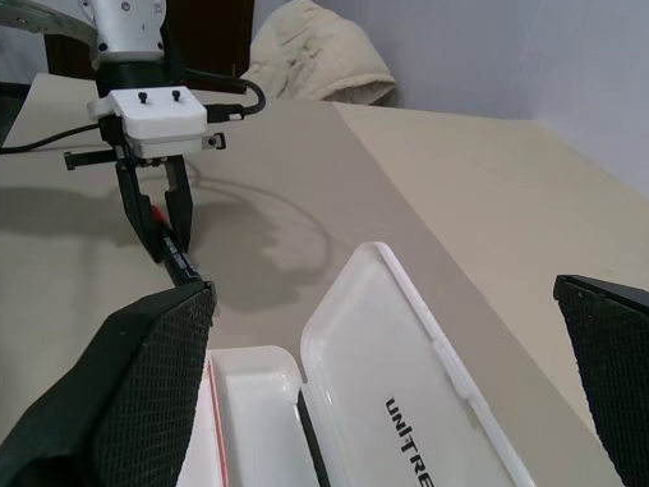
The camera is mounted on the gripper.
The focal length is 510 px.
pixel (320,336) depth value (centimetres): 28.7
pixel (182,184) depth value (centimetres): 37.4
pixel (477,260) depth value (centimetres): 46.0
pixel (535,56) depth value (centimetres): 86.2
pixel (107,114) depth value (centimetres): 33.5
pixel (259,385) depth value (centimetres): 29.2
